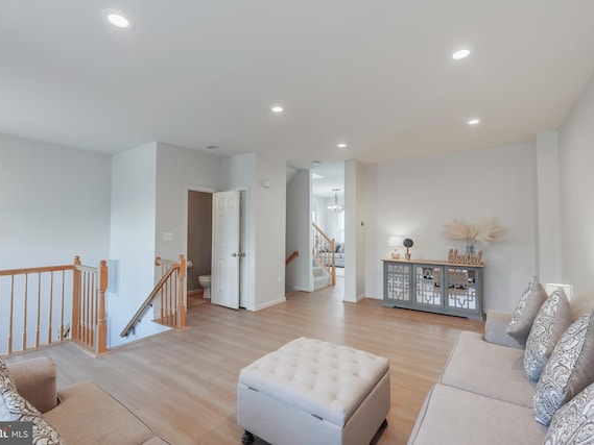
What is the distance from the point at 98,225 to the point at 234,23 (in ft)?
15.5

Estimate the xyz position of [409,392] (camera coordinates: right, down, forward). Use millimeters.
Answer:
(937, 1421, 2416)

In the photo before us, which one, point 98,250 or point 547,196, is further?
point 98,250

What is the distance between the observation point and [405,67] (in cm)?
231

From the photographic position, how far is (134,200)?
4.75 m

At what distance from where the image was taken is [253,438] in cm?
186

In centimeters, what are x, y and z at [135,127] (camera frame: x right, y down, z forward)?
(-214, -125, 378)

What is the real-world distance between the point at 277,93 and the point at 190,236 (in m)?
4.81

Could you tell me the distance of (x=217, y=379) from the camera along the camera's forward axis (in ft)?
8.49

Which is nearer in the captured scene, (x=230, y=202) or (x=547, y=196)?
(x=547, y=196)

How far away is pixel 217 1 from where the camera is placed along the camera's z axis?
1.66 meters

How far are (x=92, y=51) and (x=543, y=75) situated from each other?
363cm

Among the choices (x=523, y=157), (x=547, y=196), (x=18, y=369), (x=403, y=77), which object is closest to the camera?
(x=18, y=369)

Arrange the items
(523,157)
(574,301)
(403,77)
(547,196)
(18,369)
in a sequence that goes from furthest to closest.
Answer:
(523,157) → (547,196) → (403,77) → (574,301) → (18,369)

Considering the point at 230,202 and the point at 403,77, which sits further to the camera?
the point at 230,202

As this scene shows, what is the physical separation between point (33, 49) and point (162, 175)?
2.40 metres

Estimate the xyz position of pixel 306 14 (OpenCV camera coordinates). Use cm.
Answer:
(5, -127, 175)

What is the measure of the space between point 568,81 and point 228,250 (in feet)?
15.4

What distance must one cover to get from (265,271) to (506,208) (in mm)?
4056

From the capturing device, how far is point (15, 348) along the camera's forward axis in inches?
171

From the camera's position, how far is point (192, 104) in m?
3.05

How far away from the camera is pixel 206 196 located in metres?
7.00

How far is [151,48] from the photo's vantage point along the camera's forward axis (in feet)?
6.85
